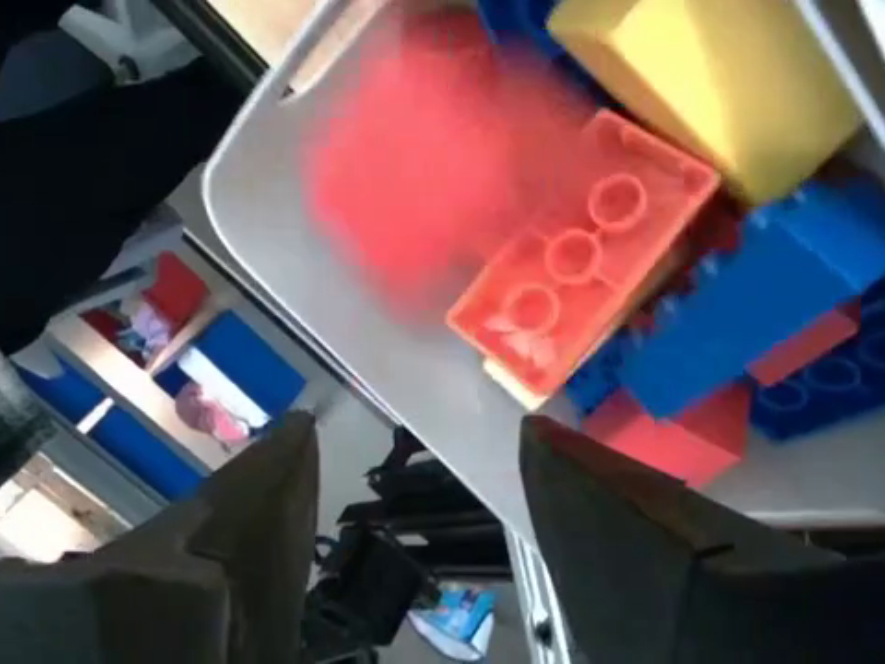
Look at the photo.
Input: Along the tool's pointing axis, how far past the tip is the red block located at column 836, row 329?
Output: Roughly 3.9 centimetres
Input: Compute the distance along the gripper's forward axis from the finger tips to the blue block located at column 832, row 237.
Output: Roughly 2.3 centimetres
Input: Is the orange block located at column 546, row 303 inside 3.6 centimetres of the manipulator's finger tips?
Output: Nope
